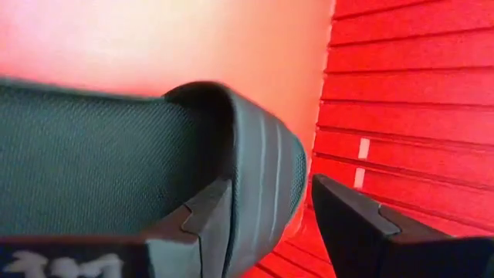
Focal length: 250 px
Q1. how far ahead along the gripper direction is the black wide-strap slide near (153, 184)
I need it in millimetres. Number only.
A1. 11

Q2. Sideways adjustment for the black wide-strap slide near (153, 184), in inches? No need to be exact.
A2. 2 to the left

